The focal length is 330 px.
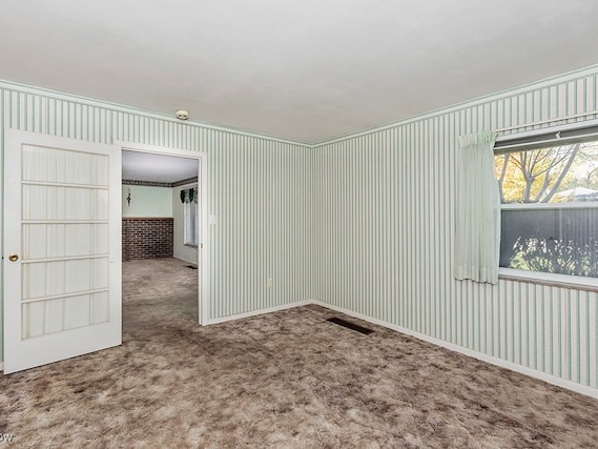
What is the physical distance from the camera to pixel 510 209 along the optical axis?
123 inches

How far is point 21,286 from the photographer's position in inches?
110

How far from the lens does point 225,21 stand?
193 cm

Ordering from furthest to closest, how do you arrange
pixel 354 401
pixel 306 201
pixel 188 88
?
pixel 306 201 → pixel 188 88 → pixel 354 401

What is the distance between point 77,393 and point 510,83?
4.26 meters

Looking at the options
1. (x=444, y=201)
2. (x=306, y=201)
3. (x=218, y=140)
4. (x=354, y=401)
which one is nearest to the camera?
(x=354, y=401)

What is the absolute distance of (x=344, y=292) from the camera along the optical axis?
15.1 ft

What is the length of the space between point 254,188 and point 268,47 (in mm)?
2383

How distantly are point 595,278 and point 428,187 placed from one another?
158 cm

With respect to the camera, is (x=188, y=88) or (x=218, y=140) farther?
(x=218, y=140)

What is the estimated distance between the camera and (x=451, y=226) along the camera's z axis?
3414 millimetres

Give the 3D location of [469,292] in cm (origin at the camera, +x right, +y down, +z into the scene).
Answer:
(169, 68, 327)

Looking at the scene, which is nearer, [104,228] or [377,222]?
[104,228]

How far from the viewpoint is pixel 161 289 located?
235 inches

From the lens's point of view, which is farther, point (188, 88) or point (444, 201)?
point (444, 201)

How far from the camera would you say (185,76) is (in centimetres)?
265

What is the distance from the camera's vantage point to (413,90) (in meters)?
2.97

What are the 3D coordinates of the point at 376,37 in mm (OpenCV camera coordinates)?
(500, -1208, 2113)

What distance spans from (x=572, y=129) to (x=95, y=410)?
4.16 m

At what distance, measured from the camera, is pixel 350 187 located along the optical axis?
450 centimetres

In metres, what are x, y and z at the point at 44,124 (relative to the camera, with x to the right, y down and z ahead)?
(-2.35, -0.92, 2.95)

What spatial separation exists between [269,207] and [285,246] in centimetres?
63

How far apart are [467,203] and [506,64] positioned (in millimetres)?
1232
